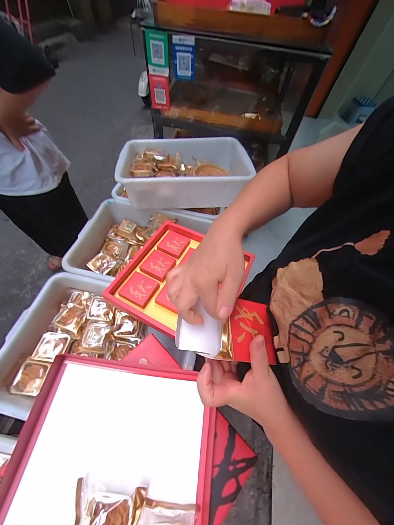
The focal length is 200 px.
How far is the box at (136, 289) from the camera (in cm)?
59.4
